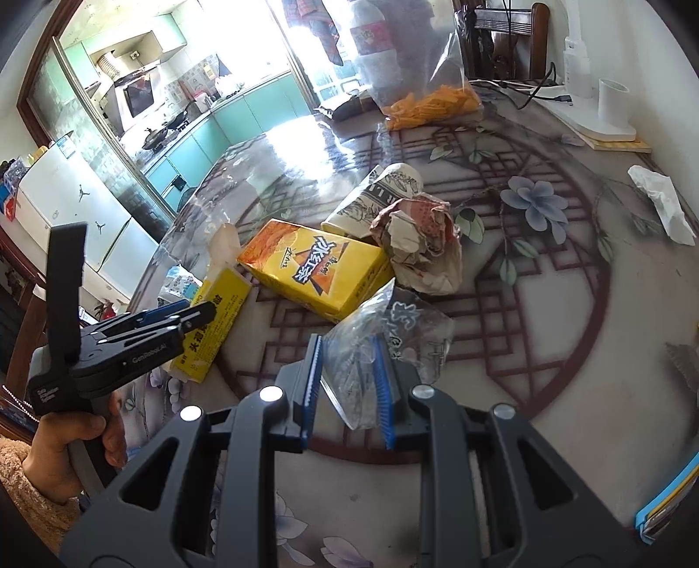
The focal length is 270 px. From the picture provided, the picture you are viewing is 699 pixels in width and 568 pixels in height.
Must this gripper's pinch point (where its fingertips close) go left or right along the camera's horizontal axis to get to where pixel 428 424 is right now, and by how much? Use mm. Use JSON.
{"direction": "right", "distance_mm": 22}

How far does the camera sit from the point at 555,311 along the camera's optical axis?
0.480 feet

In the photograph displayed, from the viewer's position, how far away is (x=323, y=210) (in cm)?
29.8

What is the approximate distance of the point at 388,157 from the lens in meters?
0.33

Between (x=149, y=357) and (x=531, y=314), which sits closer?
(x=149, y=357)

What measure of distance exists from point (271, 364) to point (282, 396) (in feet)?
0.45

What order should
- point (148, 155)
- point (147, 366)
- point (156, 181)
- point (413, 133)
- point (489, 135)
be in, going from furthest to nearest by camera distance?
point (148, 155) > point (156, 181) > point (413, 133) > point (489, 135) > point (147, 366)

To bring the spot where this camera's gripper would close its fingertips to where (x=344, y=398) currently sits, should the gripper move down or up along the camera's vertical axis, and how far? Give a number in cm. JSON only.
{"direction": "down", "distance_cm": 1.9}

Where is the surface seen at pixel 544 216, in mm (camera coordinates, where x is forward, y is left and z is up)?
(193, -179, 53)

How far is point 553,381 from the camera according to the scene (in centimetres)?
12.2

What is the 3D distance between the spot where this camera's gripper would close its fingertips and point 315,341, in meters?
0.03

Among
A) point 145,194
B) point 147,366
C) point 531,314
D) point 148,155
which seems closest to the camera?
point 147,366

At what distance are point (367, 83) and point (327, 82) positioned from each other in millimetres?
765

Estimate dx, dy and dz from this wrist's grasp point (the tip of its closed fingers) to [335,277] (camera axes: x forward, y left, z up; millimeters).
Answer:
(51, 9, 34)

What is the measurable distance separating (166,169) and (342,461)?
2343 mm

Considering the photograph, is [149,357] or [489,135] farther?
[489,135]

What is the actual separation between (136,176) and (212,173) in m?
1.29

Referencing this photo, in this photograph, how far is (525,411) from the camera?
0.12m

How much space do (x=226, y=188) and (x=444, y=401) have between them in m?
0.51

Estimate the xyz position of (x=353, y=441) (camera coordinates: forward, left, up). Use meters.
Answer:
(0.147, -0.003, -0.106)

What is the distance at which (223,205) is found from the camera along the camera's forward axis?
41.5 cm

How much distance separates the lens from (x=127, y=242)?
52.53 inches

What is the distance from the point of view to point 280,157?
450 mm

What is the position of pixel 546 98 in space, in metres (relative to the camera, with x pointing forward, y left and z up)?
(0.283, -0.332, 0.293)

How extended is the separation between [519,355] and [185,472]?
0.18 m

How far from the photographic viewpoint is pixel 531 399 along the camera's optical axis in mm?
123

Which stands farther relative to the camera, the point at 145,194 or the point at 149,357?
the point at 145,194
